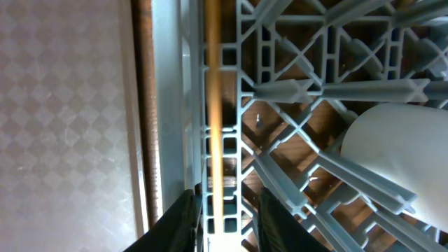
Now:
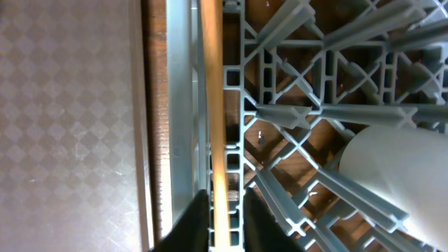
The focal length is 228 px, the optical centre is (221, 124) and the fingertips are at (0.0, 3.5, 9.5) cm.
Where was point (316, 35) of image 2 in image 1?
[317, 9]
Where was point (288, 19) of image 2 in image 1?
out of view
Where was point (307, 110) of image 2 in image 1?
[309, 83]
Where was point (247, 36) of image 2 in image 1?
[244, 11]
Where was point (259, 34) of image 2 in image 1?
[256, 9]
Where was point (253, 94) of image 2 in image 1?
[250, 74]
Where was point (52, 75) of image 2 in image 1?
[36, 55]
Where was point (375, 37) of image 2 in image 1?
[380, 9]
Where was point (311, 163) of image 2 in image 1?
[311, 146]
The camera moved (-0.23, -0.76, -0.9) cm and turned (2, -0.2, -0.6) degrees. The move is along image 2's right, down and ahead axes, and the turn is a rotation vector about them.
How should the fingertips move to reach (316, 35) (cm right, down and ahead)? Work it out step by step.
Match in image 1: (317, 9)
Lens distortion: small
Without the rotation = (317, 9) rotated by (-2, 0.2, 0.6) degrees = (317, 20)
Disparity in y = 20 - 35 = -15 px
Pixels from centre = 20 - 124 = -104 px
Depth = (focal length · move down - pixels from centre · move ahead) / disparity = (228 · (-0.76) - (-104) · (-0.9)) / (-15) = (-173.28 - 93.6) / (-15) = -266.88 / (-15) = 17.8 cm
Right of the camera ≈ 7.5 cm
Down from the camera ≈ -7.1 cm
Offset = (right, down, depth) - fingertips = (7.5, -7.1, 17.8) - (0.0, 3.5, 9.5) = (7.5, -10.6, 8.3) cm
Between the fingers? no
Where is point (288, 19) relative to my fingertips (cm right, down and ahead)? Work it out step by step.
Match in image 1: out of view, so can't triangulate
Depth by eye ≈ 11.1 cm
Right of the camera = (x - centre x) · depth / focal length = (288 - 221) · 11.1 / 228 = 3.3 cm
Down from the camera = (y - centre y) · depth / focal length = (19 - 124) · 11.1 / 228 = -5.1 cm
Offset = (right, down, depth) - fingertips = (3.3, -5.1, 11.1) - (0.0, 3.5, 9.5) = (3.3, -8.6, 1.6) cm
Between the fingers? no
